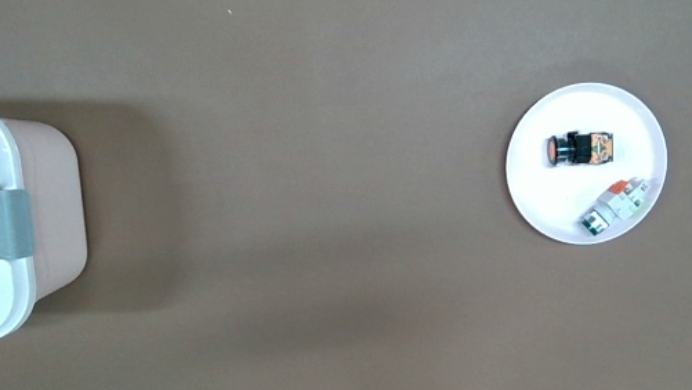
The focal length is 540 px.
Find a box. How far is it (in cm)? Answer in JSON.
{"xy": [11, 223], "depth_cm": 49.1}
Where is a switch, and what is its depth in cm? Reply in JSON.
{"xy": [575, 150], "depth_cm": 60.4}
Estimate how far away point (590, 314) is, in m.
0.662
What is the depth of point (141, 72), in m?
0.619
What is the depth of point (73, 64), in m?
0.618
